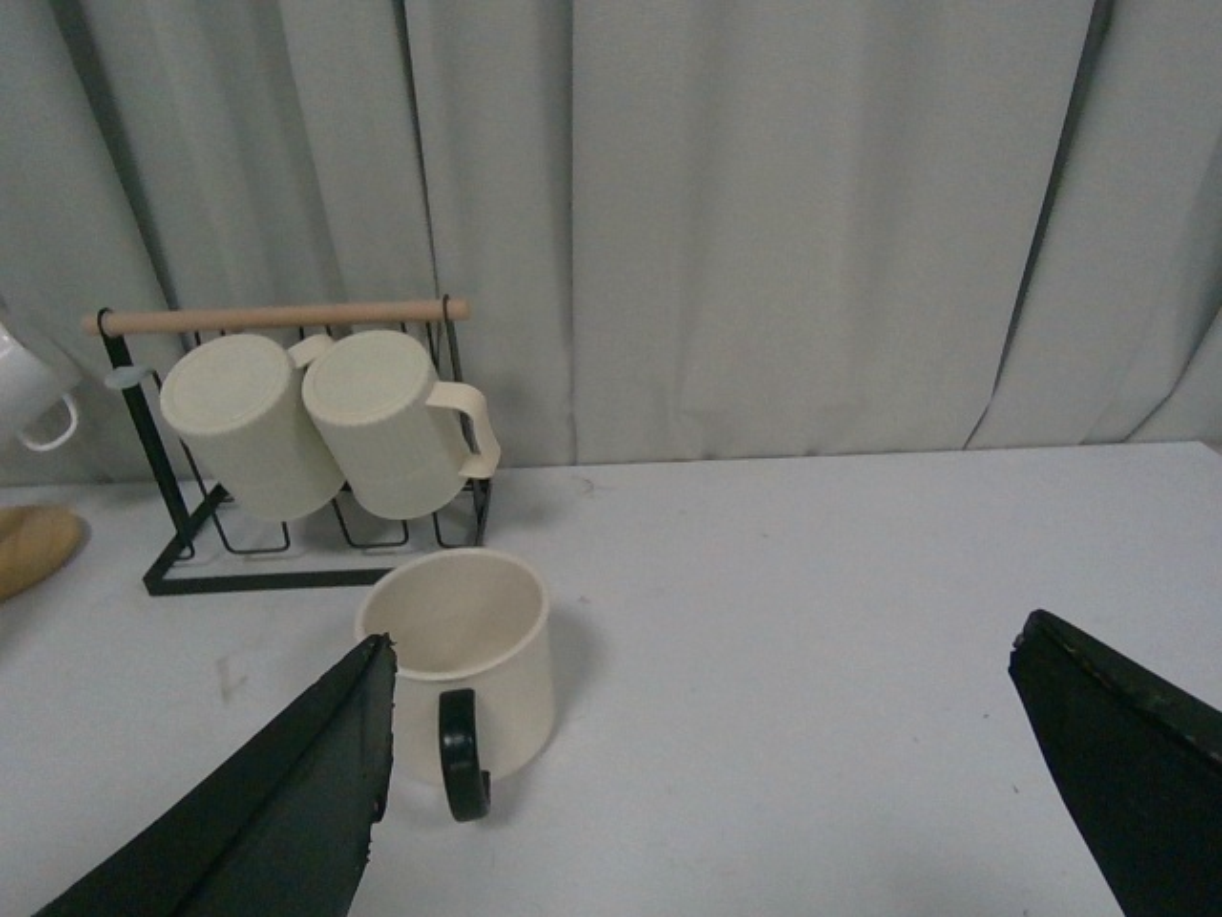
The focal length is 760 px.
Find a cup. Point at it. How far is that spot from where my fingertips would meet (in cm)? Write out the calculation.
Where the fingertips would meet: at (671, 638), depth: about 10.0 cm
Cup: at (464, 610), depth: about 42.3 cm
Ahead = object depth - fingertip depth = 42.3 - 10.0 = 32.3 cm
Right of the fingertips: about -9.0 cm
Down from the fingertips: about 5.7 cm
Straight-line distance = sqrt(ahead^2 + right^2 + down^2) = sqrt(32.3^2 + (-9.0)^2 + 5.7^2) = 34.0 cm
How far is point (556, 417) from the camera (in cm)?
61.4
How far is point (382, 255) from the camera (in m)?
0.51
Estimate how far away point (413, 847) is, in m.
0.35
